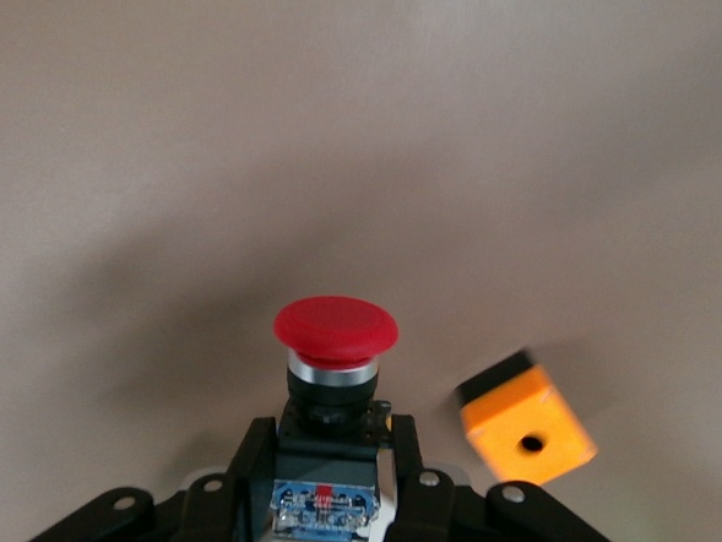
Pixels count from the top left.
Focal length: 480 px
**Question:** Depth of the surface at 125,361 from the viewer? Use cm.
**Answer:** Roughly 42.8 cm.

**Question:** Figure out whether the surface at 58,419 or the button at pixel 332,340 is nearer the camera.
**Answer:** Going with the button at pixel 332,340.

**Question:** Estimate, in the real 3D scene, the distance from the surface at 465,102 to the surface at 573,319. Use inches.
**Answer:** It comes to 7.9 in.

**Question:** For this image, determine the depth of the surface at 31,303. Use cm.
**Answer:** Around 41.2 cm.

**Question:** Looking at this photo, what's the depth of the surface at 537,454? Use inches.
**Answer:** 14.6 in, roughly.

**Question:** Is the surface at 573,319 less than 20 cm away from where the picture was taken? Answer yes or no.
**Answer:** No.

